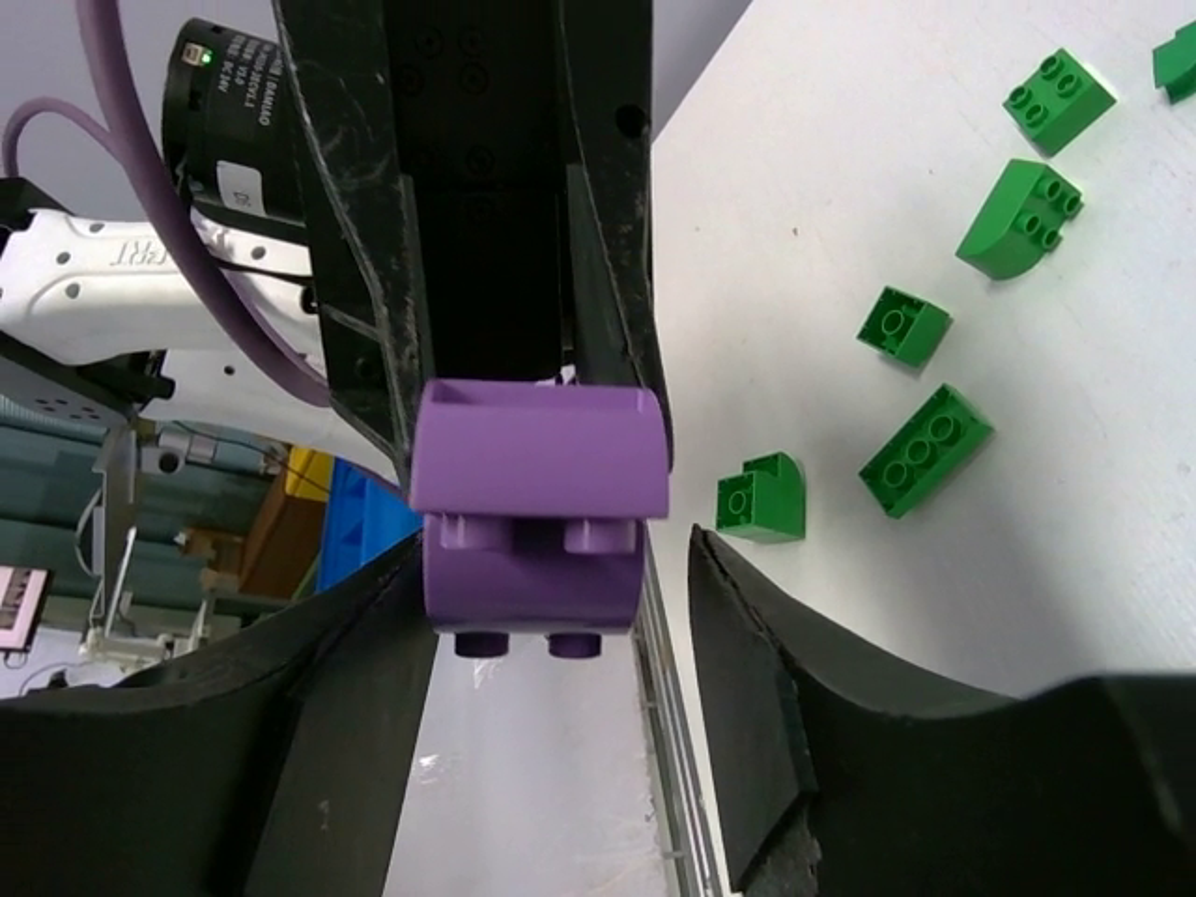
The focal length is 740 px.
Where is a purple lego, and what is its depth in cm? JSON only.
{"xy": [537, 481], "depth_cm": 8.9}
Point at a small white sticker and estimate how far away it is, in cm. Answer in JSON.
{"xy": [238, 182], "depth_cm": 23.4}
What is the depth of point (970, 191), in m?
0.382
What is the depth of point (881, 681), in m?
0.073
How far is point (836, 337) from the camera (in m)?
0.438
